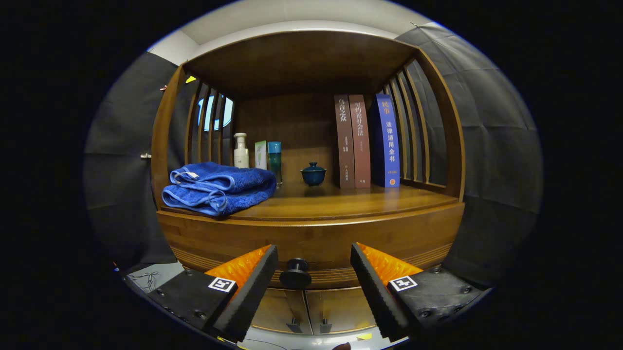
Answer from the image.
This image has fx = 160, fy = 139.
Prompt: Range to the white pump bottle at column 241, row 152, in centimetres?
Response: ~40.5 cm

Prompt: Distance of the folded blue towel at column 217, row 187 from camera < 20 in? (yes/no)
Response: yes

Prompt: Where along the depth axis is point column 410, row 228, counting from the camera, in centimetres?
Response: ~17.3 cm

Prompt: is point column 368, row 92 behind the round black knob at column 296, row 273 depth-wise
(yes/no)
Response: yes

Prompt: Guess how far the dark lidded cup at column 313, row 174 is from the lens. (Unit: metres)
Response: ~0.404 m

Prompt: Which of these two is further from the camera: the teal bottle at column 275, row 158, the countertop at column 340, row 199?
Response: the teal bottle

